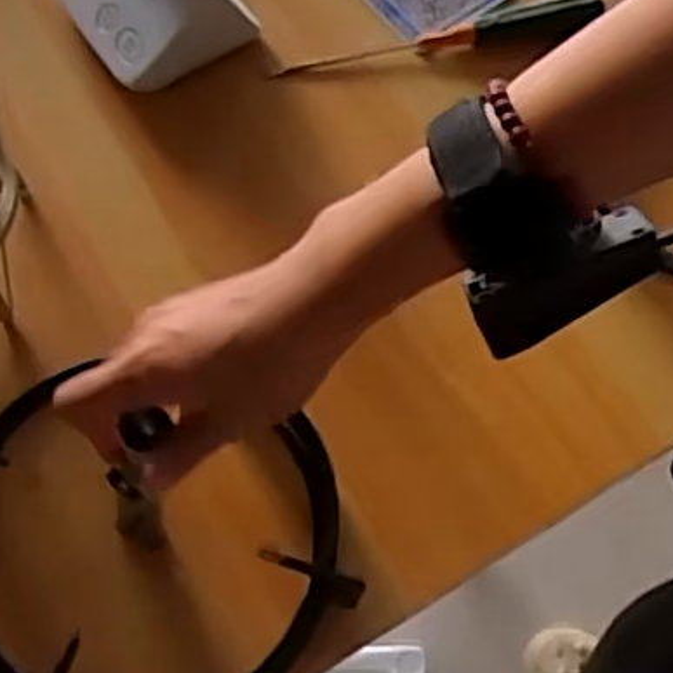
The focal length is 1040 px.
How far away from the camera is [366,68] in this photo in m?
0.66

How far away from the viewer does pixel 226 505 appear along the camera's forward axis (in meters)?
0.52

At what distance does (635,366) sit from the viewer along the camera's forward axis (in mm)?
578

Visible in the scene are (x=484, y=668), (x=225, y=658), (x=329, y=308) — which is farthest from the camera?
(x=484, y=668)

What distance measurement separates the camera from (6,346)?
556 millimetres

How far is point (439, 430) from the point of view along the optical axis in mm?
551

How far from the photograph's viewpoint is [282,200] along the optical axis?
64.6 centimetres

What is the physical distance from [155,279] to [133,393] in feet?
0.76

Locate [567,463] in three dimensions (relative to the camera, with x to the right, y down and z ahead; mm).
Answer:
(121, 67, 560)

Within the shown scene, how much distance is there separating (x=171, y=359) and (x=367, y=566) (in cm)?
19.4

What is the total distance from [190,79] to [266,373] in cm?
30.9

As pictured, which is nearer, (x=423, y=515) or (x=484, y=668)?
(x=423, y=515)

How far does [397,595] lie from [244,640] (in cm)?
7.9

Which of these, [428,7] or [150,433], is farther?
[428,7]

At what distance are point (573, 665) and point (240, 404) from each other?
0.88 metres

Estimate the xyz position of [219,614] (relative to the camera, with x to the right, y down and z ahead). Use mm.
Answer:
(-58, 138, 514)

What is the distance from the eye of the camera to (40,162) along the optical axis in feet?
1.99

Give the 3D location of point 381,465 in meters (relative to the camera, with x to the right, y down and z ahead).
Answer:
(0.023, 0.066, 0.541)

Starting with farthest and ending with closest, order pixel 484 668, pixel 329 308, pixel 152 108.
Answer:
pixel 484 668 → pixel 152 108 → pixel 329 308

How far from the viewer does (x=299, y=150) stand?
653mm

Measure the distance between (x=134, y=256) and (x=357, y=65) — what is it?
0.19 m

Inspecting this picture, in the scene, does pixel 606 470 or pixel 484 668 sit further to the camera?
pixel 484 668

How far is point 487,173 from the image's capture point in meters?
0.33
